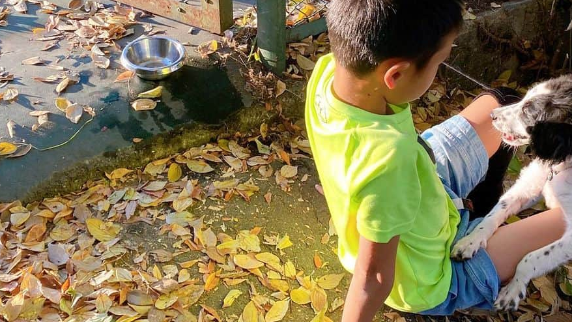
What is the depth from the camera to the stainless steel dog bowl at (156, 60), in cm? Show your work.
Edges: (120, 57), (185, 57)
Actual span across the line of sight ≈ 29.6 cm
Span in pixels = 185 − 120 = 65 px
Focal length ≈ 700 px
Depth = focal length × actual span / span in pixels = 700 × 29.6 / 65 = 318.8 cm
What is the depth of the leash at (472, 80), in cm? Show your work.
Edges: (442, 62), (501, 99)
Actual span across the line of sight ≈ 29.1 cm
Span in pixels = √((501 − 442)² + (99 − 62)²) = 70 px
Depth = focal length × actual span / span in pixels = 700 × 29.1 / 70 = 291.0 cm
